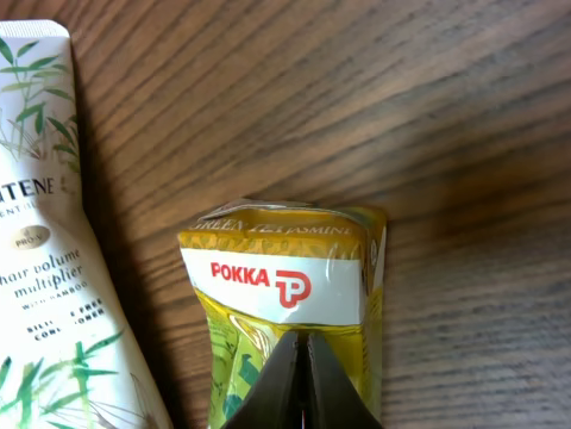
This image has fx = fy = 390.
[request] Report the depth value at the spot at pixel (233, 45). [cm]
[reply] Looking through the camera, the spot at pixel (233, 45) is about 13.5 cm away.
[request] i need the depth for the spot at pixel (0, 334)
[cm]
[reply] The depth of the spot at pixel (0, 334) is 13.7 cm.
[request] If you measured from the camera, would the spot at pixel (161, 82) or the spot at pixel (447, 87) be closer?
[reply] In the comparison between the spot at pixel (161, 82) and the spot at pixel (447, 87), the closer to the camera is the spot at pixel (447, 87).
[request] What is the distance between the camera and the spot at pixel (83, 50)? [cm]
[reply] From where the picture was taken, the spot at pixel (83, 50) is about 16.4 cm away.
